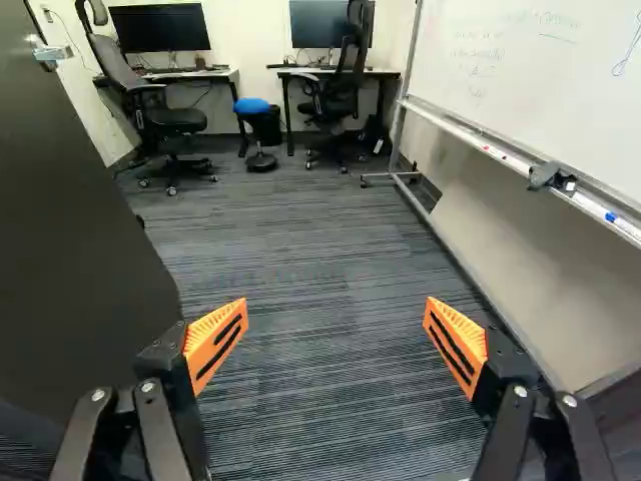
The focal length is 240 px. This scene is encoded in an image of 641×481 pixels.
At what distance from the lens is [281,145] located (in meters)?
2.918

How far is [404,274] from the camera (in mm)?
1331

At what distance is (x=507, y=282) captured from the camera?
109.5 centimetres

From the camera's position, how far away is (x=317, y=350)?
1002mm

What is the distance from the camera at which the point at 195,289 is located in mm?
1235

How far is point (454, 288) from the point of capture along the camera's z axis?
1258mm

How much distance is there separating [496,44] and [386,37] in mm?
2230

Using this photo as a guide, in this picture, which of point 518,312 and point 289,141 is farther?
point 289,141

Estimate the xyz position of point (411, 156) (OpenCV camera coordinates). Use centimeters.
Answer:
(79.3, -90.7, 229.5)

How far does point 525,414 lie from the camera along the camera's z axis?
0.092m

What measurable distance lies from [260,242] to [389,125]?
2189mm

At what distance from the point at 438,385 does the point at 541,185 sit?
30.21 inches

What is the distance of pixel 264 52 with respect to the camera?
8.232 ft

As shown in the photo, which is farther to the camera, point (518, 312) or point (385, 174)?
point (385, 174)

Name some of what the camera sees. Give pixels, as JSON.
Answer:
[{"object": "handle", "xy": [53, 52]}, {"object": "door", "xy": [81, 221]}]

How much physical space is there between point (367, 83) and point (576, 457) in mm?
3369

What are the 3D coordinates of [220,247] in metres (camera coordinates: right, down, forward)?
(-0.681, -0.023, 1.491)

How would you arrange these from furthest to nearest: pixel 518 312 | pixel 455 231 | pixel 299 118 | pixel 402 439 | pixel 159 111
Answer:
pixel 299 118 → pixel 159 111 → pixel 455 231 → pixel 518 312 → pixel 402 439
